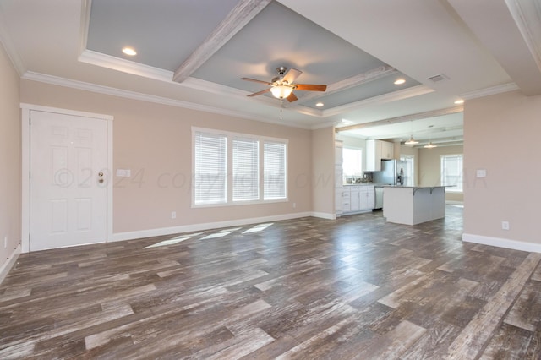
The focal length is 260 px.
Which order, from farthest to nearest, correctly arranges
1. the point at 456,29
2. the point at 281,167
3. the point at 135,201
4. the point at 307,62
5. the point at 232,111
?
the point at 281,167 → the point at 232,111 → the point at 135,201 → the point at 307,62 → the point at 456,29

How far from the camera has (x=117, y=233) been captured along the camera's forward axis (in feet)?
15.1

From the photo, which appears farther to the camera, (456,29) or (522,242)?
(522,242)

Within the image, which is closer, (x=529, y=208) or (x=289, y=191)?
(x=529, y=208)

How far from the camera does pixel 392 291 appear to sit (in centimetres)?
261

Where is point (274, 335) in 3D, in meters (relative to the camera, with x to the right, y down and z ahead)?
(0.03, 1.12, 1.90)

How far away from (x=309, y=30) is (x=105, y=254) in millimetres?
4071

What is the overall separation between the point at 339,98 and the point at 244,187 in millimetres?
2892

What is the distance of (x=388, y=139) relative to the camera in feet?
33.4

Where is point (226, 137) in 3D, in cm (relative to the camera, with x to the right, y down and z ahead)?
(-100, -96, 591)

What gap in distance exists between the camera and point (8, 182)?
318 cm

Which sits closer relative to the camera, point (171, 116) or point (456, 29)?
point (456, 29)

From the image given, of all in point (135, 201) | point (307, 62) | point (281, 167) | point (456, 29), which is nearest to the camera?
point (456, 29)

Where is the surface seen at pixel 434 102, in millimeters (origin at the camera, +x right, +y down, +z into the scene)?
(3206, -1508, 5102)

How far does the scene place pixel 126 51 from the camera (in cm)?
342

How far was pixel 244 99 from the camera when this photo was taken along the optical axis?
16.7 ft

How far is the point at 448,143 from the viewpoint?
1098 centimetres

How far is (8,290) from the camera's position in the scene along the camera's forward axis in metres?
2.61

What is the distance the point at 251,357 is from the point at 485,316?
1966 millimetres

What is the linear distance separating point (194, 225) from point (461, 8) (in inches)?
202

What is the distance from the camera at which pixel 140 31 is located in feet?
9.80

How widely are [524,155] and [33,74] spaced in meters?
7.61

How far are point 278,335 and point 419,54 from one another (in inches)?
134
